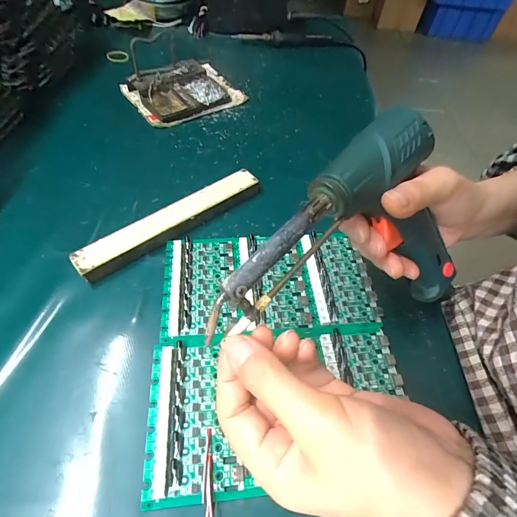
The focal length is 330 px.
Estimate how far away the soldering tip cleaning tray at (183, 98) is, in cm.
48.7
